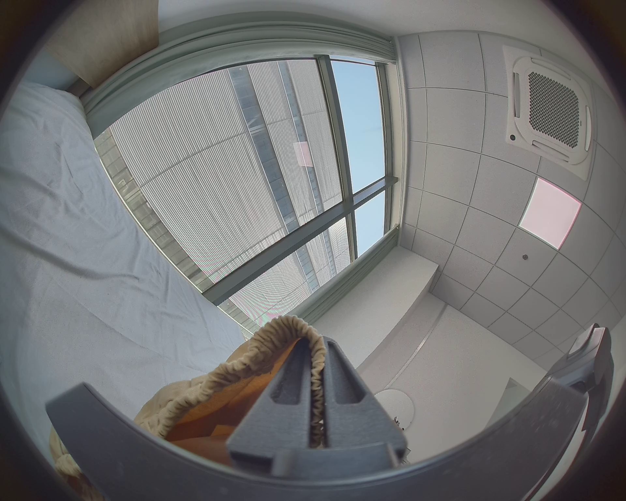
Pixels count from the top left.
Say the depth of the spot at 421,183. In centimeters, please. 179 cm
Which one's further back, the spot at 445,196 or the spot at 174,207? The spot at 445,196
the depth at the spot at 191,174, in centimeters? 85 cm
What is the distance between the camera and the spot at 352,312, in centimeters? 208 cm
Need depth of the spot at 278,244 from the camera. In centimeters, please. 150 cm
